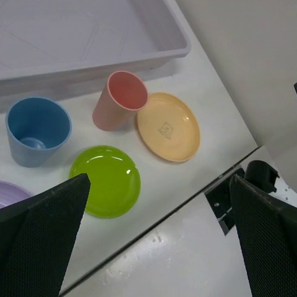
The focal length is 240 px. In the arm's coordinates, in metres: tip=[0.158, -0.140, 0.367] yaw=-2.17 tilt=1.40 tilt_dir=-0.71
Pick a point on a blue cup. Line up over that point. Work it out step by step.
Blue cup: pixel (33, 128)
Where the gripper would land: (49, 240)
Error right in the image ≈ -0.074 m
Error up in the image ≈ 0.179 m
Image right, in the arm's axes = (cos(yaw), sin(yaw)) = (cos(-2.17), sin(-2.17)) = (-0.564, -0.826)
Image up, in the arm's axes = (-sin(yaw), cos(yaw)) = (0.826, -0.564)
Move = error right × image right + error up × image up = -0.074 × (-0.564, -0.826) + 0.179 × (0.826, -0.564) = (0.190, -0.040) m
New position = tip + move = (0.158, -0.140) + (0.190, -0.040) = (0.348, -0.180) m
Distance to move = √(0.190² + (-0.040)²) = 0.194 m
Lined up before moving (within 0.02 m)? 0.194 ≥ 0.02, so no
